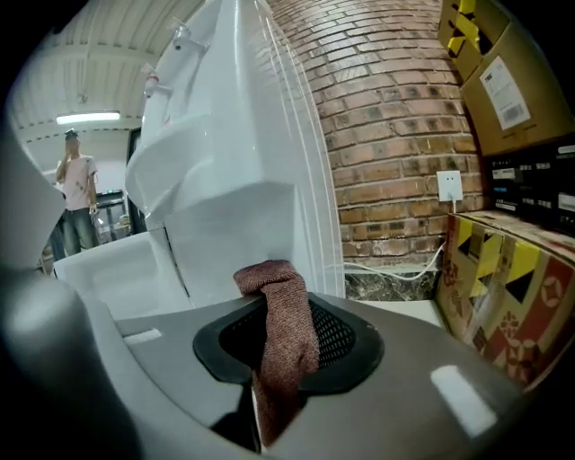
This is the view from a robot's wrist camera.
Where along the depth axis is the surface at [390, 184], counting from the camera? -> approximately 329 millimetres
Which lies at a shorter distance from the camera: the surface at [361, 129] or the surface at [270, 299]? -> the surface at [270, 299]
Say the depth of the surface at [376, 124]. -> approximately 303 millimetres
